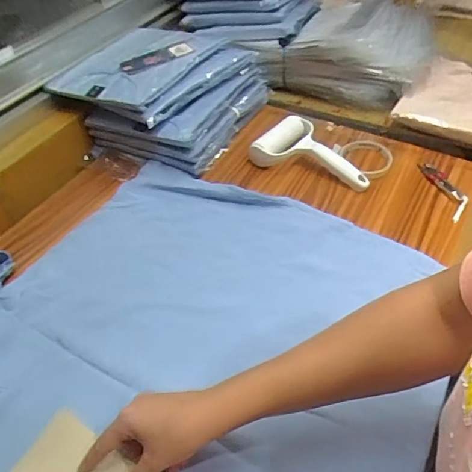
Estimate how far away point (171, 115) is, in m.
0.724
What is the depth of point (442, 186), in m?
0.704
